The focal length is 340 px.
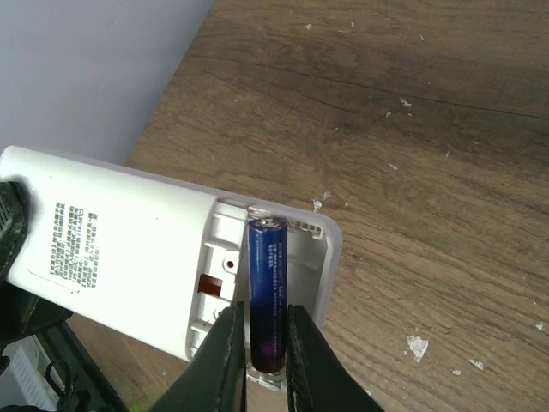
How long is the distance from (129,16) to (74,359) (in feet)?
1.733

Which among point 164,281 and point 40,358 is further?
point 40,358

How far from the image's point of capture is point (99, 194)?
0.345 feet

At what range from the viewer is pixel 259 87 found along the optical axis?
1.478ft

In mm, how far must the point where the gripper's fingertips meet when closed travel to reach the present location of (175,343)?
32

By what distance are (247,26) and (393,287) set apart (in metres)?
0.423

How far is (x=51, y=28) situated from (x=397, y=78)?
469 millimetres

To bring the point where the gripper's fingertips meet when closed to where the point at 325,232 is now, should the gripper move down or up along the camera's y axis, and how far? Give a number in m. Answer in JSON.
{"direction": "up", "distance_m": 0.027}

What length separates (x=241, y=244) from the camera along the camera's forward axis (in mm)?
94

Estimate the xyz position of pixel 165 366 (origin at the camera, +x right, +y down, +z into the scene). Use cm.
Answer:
(-12.8, 19.2, 39.8)

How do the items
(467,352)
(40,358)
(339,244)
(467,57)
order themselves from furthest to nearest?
(40,358) → (467,57) → (467,352) → (339,244)

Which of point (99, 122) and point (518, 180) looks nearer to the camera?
point (518, 180)

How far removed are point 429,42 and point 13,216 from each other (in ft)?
1.279

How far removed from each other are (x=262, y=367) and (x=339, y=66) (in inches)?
15.00

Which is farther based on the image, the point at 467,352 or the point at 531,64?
the point at 531,64

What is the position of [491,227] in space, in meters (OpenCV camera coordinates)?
(0.182, 0.018, 0.277)

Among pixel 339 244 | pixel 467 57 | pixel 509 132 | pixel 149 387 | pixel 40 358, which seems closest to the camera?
pixel 339 244

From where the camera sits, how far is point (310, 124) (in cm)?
39.3

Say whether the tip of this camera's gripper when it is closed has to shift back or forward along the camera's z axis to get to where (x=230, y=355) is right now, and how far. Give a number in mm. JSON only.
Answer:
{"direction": "back", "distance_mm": 27}

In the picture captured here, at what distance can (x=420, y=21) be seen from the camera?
1.187 ft

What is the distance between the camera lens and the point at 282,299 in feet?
0.278

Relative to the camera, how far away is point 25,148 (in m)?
0.120

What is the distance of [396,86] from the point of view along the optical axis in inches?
13.93

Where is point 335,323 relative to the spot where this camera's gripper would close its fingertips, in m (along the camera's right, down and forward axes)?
(0.058, 0.077, 0.222)

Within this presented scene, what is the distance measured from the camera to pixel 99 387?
1.419ft

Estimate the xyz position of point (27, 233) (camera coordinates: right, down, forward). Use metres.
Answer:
(-0.087, 0.010, 0.117)

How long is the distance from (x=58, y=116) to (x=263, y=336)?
0.565 meters
